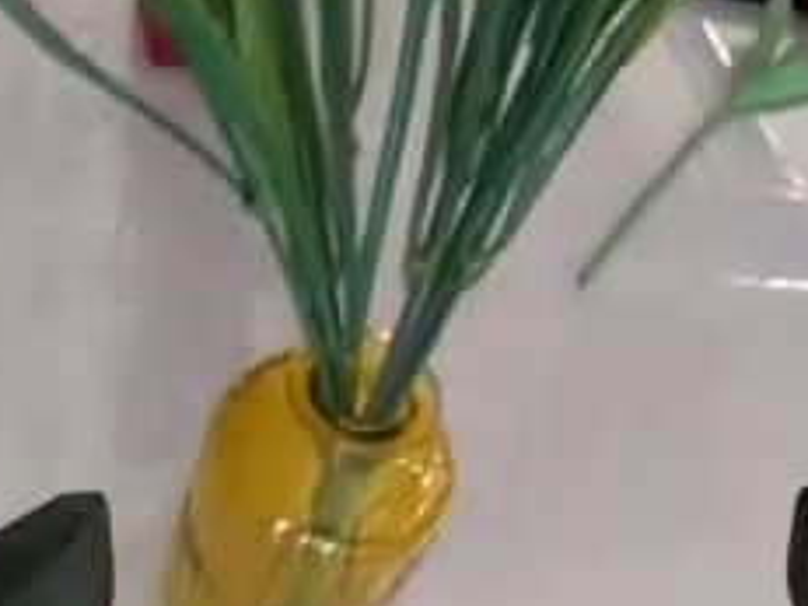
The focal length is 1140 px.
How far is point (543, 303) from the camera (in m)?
0.44
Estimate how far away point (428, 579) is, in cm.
34.4
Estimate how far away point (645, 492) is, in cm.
39.0
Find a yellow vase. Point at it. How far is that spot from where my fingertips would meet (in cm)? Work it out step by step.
Where the fingertips would meet: at (446, 548), depth ≈ 10.9 cm
Yellow vase: at (313, 509), depth ≈ 25.4 cm
Forward = object depth - fingertip depth = 25.4 - 10.9 = 14.5 cm
Right of the fingertips ≈ -1.6 cm
Down from the fingertips ≈ 1.6 cm
Total distance = √(forward² + right² + down²) = √(14.5² + (-1.6)² + 1.6²) = 14.7 cm
